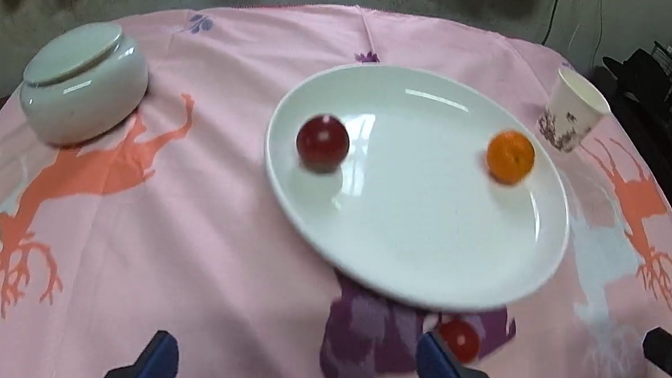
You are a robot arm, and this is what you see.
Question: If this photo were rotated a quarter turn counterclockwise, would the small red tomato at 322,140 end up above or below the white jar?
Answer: above

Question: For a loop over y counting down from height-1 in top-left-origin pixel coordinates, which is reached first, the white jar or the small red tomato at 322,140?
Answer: the small red tomato

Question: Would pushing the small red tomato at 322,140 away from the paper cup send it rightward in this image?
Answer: no

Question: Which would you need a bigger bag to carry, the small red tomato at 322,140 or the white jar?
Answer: the white jar

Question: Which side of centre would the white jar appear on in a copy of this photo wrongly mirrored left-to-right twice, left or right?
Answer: left

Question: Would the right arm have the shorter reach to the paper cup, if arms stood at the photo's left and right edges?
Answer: yes

